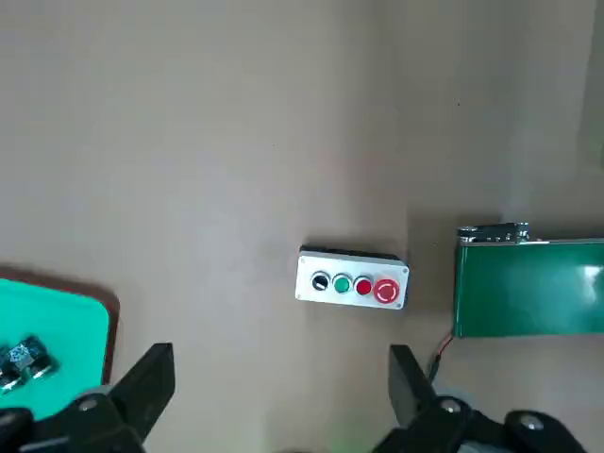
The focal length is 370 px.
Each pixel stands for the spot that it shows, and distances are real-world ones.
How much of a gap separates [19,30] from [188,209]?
1.186ft

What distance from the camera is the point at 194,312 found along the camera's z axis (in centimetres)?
64.6

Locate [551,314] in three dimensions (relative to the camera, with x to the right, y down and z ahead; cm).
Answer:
(39.4, 13.2, 57.7)

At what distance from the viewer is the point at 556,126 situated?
1.910 feet

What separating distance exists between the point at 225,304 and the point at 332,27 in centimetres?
48.2

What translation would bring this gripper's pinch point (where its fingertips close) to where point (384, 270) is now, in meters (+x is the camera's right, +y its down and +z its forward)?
(0.132, 0.008, 0.404)

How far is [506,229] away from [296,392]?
460 mm

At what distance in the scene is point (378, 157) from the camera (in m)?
0.591

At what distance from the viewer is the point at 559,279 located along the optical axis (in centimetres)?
56.6

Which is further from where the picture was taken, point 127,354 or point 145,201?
point 127,354

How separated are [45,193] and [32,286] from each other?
159mm

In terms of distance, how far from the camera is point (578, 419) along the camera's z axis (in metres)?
0.689

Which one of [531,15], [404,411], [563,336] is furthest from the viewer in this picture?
[563,336]

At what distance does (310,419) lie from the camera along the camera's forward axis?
2.259 ft

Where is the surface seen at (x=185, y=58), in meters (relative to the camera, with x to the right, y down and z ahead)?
(-0.182, -0.266, 0.560)

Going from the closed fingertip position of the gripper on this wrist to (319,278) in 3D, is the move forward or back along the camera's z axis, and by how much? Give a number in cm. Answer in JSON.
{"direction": "forward", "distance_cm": 39.9}

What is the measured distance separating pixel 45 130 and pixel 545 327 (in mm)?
859

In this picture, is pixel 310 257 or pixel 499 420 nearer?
pixel 310 257

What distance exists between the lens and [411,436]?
0.079m

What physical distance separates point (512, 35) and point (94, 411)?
686 mm

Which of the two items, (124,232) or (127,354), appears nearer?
(124,232)

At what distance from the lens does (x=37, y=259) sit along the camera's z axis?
2.049 ft

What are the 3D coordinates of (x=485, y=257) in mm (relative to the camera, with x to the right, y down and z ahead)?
(279, 39, 559)

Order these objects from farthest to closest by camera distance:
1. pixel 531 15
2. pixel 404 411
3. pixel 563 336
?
pixel 563 336, pixel 531 15, pixel 404 411

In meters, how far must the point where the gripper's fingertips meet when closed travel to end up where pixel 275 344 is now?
0.527

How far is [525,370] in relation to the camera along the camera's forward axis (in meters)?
0.669

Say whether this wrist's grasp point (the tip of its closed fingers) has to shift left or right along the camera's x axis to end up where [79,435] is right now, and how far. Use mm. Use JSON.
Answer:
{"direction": "left", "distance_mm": 43}
